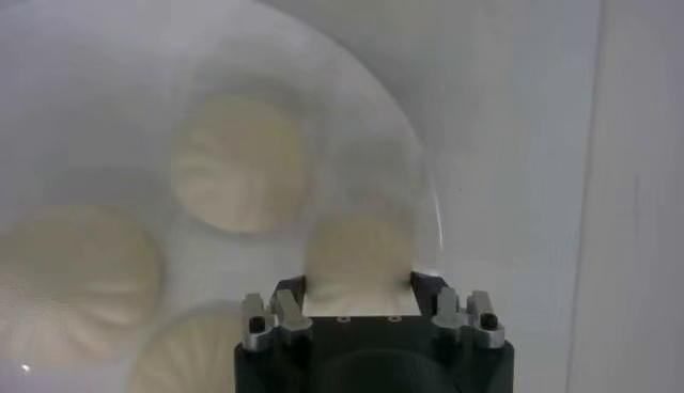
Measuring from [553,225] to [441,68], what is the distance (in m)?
0.18

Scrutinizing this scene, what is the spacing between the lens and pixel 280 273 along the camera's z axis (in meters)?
0.23

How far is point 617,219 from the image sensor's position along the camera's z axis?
1.162 ft

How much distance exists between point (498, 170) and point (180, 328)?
0.27 m

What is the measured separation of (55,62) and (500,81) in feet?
0.99

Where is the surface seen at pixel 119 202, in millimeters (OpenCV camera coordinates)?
(-127, 0, 196)

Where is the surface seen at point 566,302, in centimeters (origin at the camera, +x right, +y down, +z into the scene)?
(21.5, 9.6, 33.7)

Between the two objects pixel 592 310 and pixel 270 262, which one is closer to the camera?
pixel 270 262

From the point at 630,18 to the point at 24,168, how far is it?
19.78 inches

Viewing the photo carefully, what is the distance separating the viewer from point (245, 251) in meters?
0.22

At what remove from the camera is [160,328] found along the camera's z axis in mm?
208

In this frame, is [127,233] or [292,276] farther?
[292,276]

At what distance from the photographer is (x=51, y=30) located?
16.5cm

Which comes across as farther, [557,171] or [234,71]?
[557,171]

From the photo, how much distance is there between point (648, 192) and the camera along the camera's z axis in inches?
14.55

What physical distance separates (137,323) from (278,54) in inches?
6.81

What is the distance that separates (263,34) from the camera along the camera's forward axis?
0.653 feet

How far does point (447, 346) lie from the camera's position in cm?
14.9

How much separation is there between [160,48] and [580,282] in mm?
396

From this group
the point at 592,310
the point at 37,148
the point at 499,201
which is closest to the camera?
the point at 37,148

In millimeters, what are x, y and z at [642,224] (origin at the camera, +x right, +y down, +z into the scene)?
(316, 23, 369)

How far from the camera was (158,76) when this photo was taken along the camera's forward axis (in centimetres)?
19.2

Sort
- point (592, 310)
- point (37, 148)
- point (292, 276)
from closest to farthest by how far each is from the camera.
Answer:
point (37, 148), point (292, 276), point (592, 310)
